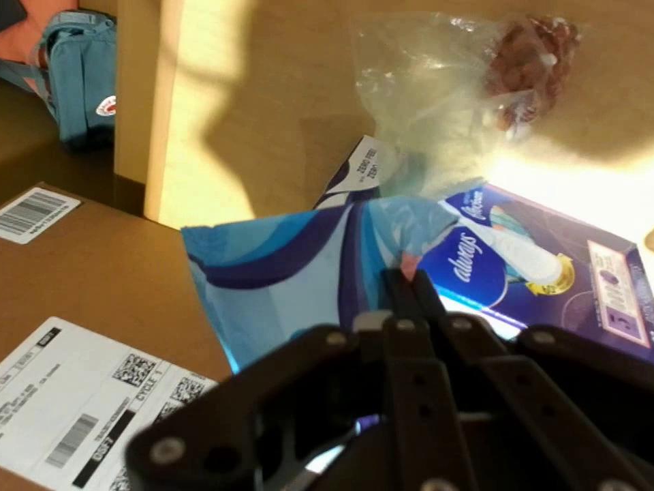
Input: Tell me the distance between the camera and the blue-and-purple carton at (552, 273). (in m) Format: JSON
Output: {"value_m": 0.288}
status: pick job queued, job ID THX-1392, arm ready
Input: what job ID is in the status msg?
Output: The job ID is THX-1392.
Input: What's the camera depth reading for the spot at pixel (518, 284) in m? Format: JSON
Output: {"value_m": 0.272}
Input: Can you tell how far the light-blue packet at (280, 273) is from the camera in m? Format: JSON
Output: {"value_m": 0.177}
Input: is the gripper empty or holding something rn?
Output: It's holding a blue patterned packet.
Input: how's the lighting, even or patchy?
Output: It's patchy, with bright sunlit areas and strong shadows.
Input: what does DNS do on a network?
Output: translates domain names to IP addresses
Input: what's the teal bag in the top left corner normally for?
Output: carrying personal belongings
